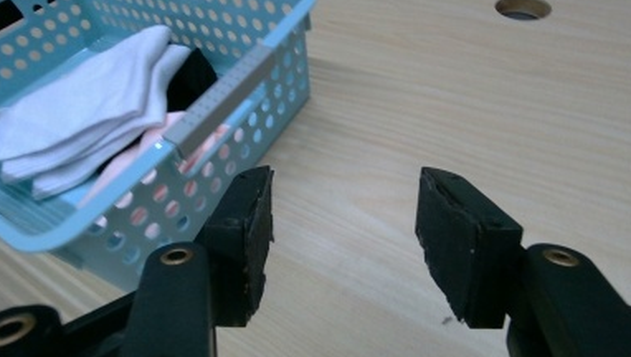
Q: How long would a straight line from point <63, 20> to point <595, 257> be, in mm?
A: Roughly 477mm
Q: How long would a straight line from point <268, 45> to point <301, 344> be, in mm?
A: Roughly 159mm
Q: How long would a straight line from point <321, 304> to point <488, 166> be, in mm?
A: Roughly 141mm
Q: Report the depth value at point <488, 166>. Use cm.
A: Roughly 23.6cm
